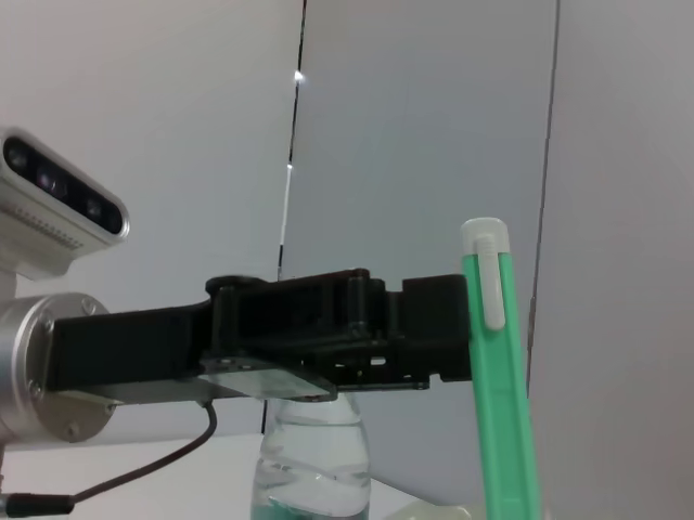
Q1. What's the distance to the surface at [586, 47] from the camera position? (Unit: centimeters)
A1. 57.6 cm

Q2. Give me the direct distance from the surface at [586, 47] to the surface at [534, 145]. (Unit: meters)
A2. 0.093 m

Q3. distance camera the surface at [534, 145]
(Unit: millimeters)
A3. 607 mm

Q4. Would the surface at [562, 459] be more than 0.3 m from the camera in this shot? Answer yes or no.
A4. Yes

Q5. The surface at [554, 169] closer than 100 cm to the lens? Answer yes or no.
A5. Yes

